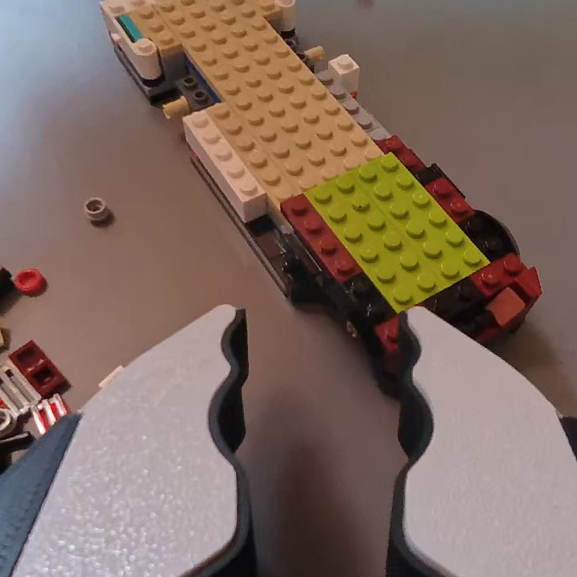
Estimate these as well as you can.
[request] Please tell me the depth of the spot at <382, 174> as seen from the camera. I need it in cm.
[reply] 17.5 cm
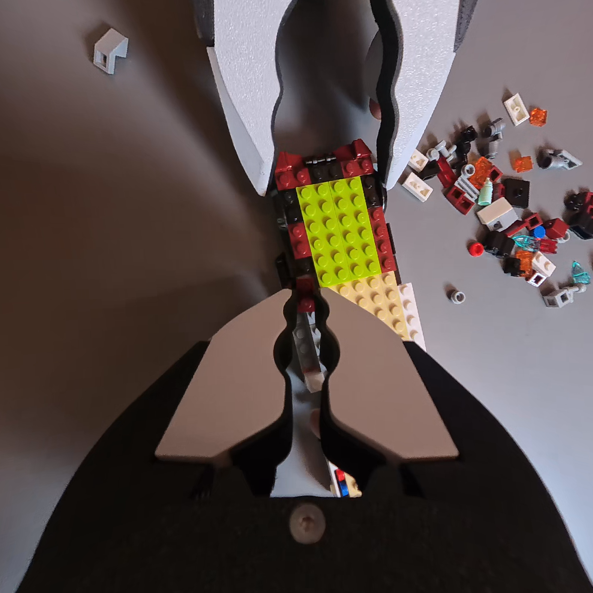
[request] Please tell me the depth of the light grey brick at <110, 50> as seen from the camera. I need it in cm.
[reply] 14.8 cm
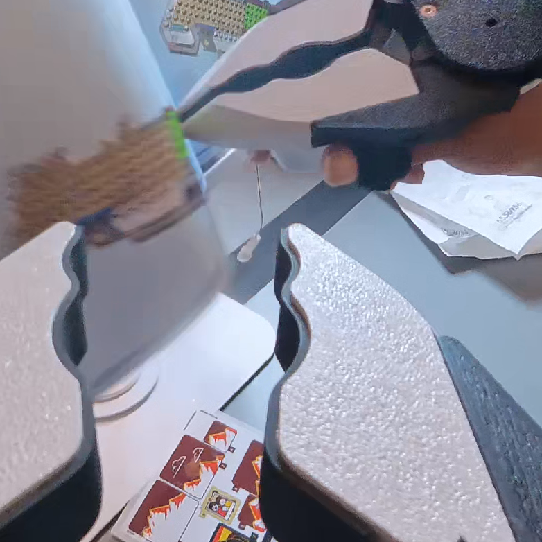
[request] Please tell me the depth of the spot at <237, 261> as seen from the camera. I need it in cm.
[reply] 47.6 cm
